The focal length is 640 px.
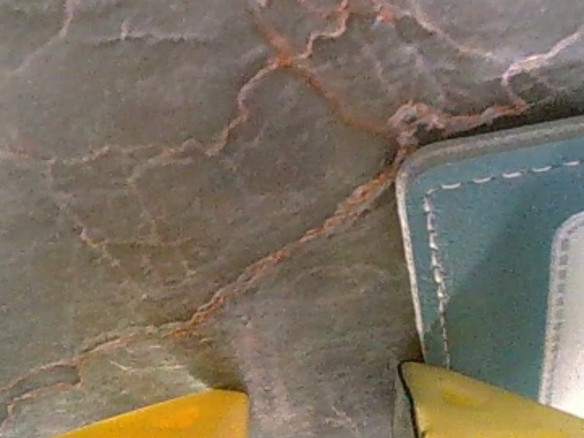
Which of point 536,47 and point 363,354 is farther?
point 363,354

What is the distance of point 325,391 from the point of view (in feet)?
0.31

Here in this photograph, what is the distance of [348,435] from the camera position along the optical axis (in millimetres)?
102

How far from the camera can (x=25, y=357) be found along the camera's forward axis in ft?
0.28

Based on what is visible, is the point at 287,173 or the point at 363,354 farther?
the point at 363,354

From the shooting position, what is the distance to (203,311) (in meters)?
0.08

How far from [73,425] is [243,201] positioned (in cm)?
4.7

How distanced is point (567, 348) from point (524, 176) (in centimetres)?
3.1

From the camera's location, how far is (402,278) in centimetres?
8.1

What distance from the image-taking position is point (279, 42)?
60 millimetres

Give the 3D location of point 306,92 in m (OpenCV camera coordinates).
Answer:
(0.001, -0.013, 0.063)

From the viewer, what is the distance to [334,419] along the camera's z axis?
0.323 ft

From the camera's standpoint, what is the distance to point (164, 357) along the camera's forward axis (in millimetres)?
87

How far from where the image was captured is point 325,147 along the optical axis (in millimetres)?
68

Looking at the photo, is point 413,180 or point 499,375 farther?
point 499,375

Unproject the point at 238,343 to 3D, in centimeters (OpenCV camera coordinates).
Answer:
(-0.7, 1.6, 8.6)

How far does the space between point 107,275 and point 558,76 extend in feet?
0.18

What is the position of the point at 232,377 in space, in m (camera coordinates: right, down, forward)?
(-0.008, 0.022, 0.091)

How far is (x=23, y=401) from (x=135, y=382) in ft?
0.05

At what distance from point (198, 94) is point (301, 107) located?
1.0 centimetres
